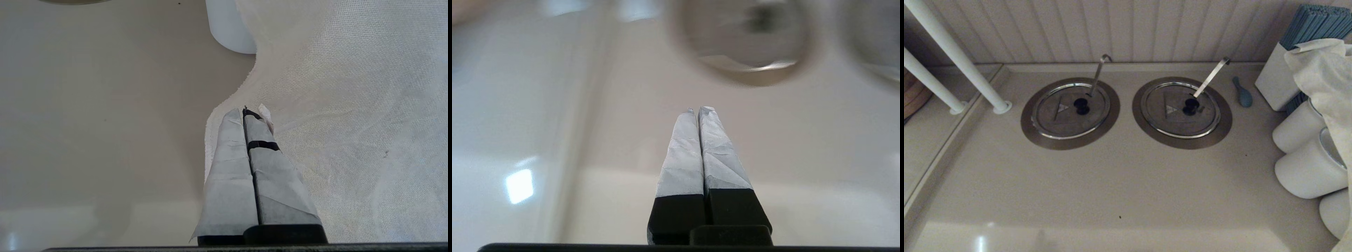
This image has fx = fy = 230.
depth at the spot at (x=573, y=21) (cm) ... 46.3
depth at the blurred well flange at (x=743, y=76) (cm) ... 43.8
depth at the spot at (x=829, y=114) (cm) ... 41.8
depth at the spot at (x=853, y=192) (cm) ... 37.3
depth at the spot at (x=629, y=191) (cm) ... 36.5
depth at the spot at (x=487, y=151) (cm) ... 37.0
distance from camera to the spot at (x=614, y=128) (cm) ... 39.4
camera range to the spot at (x=556, y=40) (cm) ... 44.7
